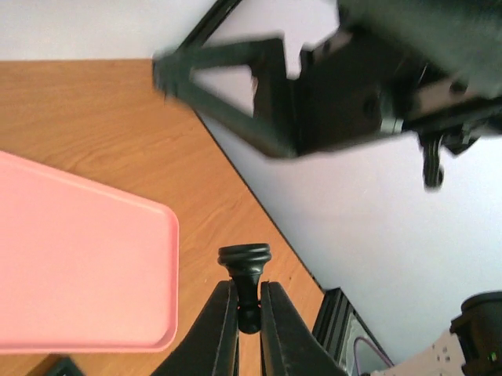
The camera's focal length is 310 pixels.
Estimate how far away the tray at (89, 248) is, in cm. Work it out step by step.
Physical span ≈ 22.4 cm
Opposite edges: (89, 181), (89, 351)
Apparent span = 351 − 181 = 170 px
Depth = focal length × physical span ÷ apparent span = 310 × 22.4 ÷ 170 = 40.8 cm
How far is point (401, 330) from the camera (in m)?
0.79
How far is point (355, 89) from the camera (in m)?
0.14
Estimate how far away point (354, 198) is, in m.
0.72
